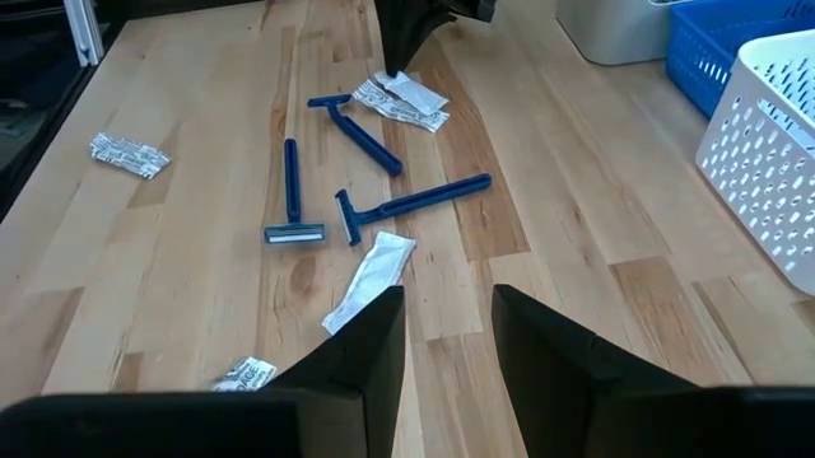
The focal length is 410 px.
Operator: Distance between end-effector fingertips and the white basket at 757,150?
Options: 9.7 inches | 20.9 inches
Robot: 9.7 inches
